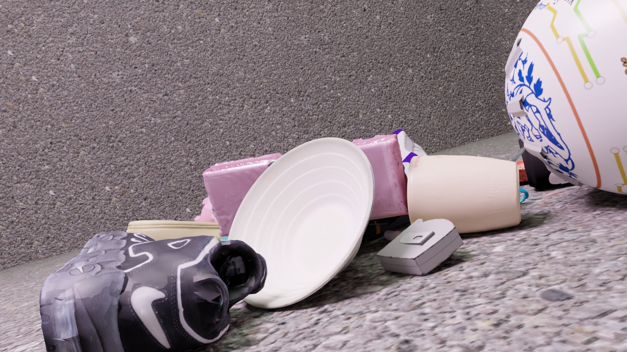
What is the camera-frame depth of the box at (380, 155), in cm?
54.5
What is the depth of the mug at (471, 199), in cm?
47.9
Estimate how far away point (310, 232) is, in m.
0.41
